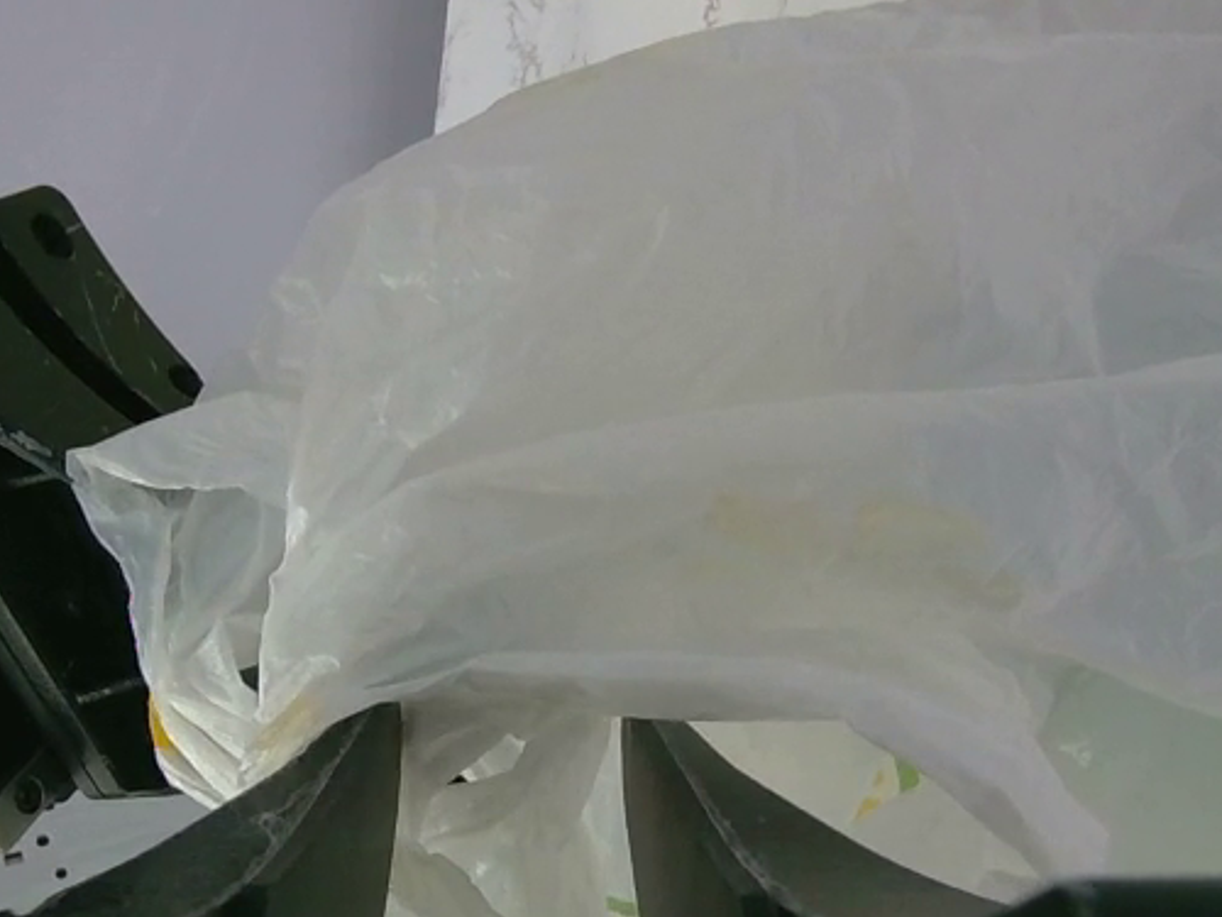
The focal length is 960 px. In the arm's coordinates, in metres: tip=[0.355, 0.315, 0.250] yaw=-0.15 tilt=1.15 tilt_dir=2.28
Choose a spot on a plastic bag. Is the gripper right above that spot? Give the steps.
Plastic bag: at (832, 368)
Going straight down, the gripper lands at: (508, 711)
Offset right in the picture ≈ 0.015 m
Offset up in the picture ≈ 0.052 m
Picture right, in the arm's axes = (cos(yaw), sin(yaw)) = (cos(-0.15), sin(-0.15)) = (0.989, -0.149)
Picture up, in the arm's axes = (-sin(yaw), cos(yaw)) = (0.149, 0.989)
Move = offset right × picture right + offset up × picture up = 0.015 × (0.989, -0.149) + 0.052 × (0.149, 0.989) = (0.023, 0.049) m
Goal = tip + move = (0.355, 0.315) + (0.023, 0.049) = (0.378, 0.364) m
Length of the move = √(0.023² + 0.049²) = 0.054 m
Lined up (within 0.02 m)? 0.054 ≥ 0.02, so no
